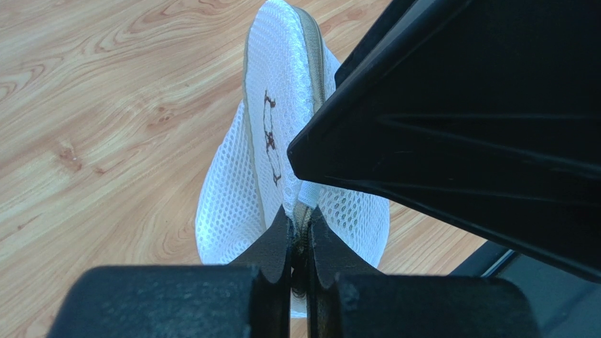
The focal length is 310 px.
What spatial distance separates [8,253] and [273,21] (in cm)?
29.2

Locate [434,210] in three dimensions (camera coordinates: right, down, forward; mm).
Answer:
(34, 11, 79)

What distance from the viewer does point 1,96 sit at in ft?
0.96

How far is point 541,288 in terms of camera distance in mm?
271

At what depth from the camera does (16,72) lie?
29.9 cm

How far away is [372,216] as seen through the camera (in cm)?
18.5

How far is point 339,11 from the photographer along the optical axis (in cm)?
33.7

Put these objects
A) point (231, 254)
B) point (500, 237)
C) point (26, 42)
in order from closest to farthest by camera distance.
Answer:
point (500, 237) → point (231, 254) → point (26, 42)

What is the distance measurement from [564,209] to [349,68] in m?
0.08

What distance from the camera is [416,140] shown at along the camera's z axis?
69 millimetres

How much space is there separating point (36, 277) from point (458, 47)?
33.5 cm

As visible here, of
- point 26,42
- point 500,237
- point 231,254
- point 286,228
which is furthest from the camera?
point 26,42

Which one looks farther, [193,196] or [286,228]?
[193,196]

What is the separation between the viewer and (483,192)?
0.232 feet

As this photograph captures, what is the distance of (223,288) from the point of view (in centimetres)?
3.2

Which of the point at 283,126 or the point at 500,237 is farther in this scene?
the point at 283,126

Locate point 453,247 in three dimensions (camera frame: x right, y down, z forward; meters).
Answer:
(0.139, 0.071, 0.279)

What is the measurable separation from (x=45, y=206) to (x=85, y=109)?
0.09m

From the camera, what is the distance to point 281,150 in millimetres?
126

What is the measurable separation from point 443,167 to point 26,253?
330mm

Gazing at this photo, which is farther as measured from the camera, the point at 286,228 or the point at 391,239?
the point at 391,239

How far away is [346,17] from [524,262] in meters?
0.30

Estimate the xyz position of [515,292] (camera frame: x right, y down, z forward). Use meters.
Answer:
(0.023, 0.013, 0.032)
